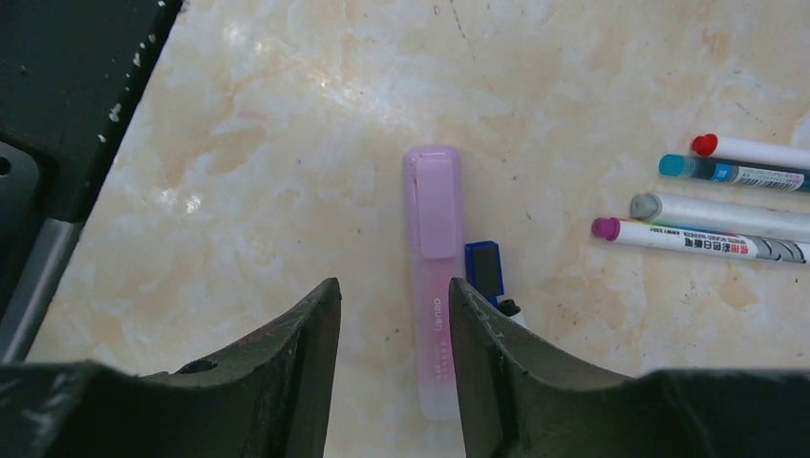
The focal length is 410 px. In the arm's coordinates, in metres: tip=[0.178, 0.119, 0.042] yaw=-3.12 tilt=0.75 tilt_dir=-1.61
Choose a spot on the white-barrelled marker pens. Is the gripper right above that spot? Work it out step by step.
White-barrelled marker pens: at (707, 240)
Going straight down, the gripper lands at: (391, 268)
Error right in the image ~ 0.137 m
Error up in the image ~ 0.014 m
Image right, in the arm's axes = (cos(yaw), sin(yaw)) = (cos(-3.12), sin(-3.12)) = (-1.000, -0.022)
Image up, in the arm's axes = (-sin(yaw), cos(yaw)) = (0.022, -1.000)
Move = error right * image right + error up * image up = 0.137 * (-1.000, -0.022) + 0.014 * (0.022, -1.000) = (-0.137, -0.017) m
New position = tip + move = (0.178, 0.119) + (-0.137, -0.017) = (0.041, 0.102) m
Distance to move = sqrt((-0.137)**2 + (-0.017)**2) = 0.138 m
Lined up (within 0.02 m)? 0.138 >= 0.02, so no
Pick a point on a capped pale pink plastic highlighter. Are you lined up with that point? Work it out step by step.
Capped pale pink plastic highlighter: at (435, 286)
Going straight down, the gripper lands at: (391, 268)
Error right in the image ~ 0.018 m
Error up in the image ~ -0.005 m
Image right, in the arm's axes = (cos(yaw), sin(yaw)) = (cos(-3.12), sin(-3.12)) = (-1.000, -0.022)
Image up, in the arm's axes = (-sin(yaw), cos(yaw)) = (0.022, -1.000)
Move = error right * image right + error up * image up = 0.018 * (-1.000, -0.022) + (-0.005) * (0.022, -1.000) = (-0.018, 0.005) m
New position = tip + move = (0.178, 0.119) + (-0.018, 0.005) = (0.160, 0.124) m
Distance to move = sqrt((-0.018)**2 + 0.005**2) = 0.019 m
Lined up (within 0.02 m)? 0.019 < 0.02, so yes
